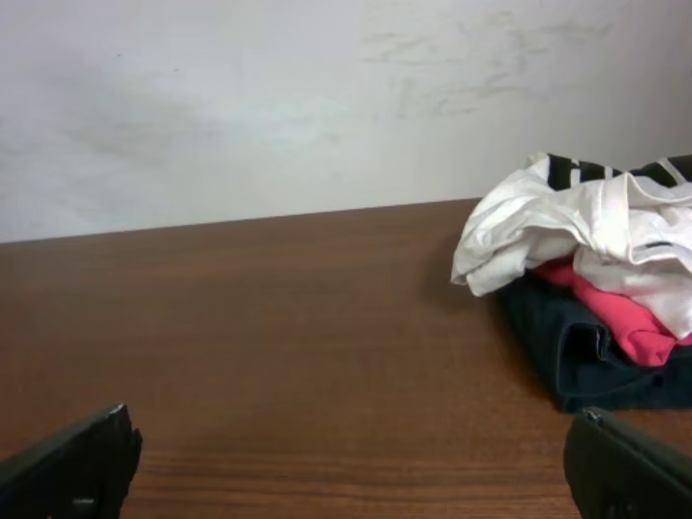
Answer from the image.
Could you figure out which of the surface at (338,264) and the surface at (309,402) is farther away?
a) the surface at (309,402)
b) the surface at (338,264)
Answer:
b) the surface at (338,264)
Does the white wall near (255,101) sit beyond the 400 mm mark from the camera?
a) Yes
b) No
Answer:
a) Yes
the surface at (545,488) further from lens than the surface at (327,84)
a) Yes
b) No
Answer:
b) No
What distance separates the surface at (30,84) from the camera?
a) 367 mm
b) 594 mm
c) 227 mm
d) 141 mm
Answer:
b) 594 mm
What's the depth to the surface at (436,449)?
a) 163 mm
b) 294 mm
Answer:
b) 294 mm
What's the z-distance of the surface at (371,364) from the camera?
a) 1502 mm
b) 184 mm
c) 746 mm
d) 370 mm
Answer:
d) 370 mm
